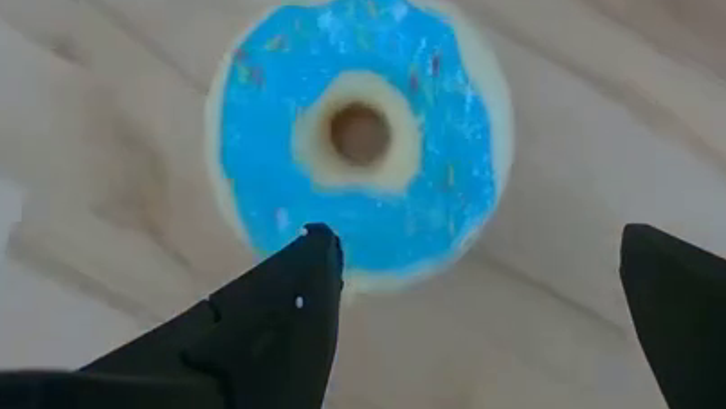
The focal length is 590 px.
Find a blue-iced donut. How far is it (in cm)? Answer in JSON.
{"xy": [366, 49], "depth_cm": 14.7}
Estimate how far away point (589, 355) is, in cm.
17.7
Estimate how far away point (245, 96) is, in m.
0.148
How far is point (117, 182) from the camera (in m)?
0.181
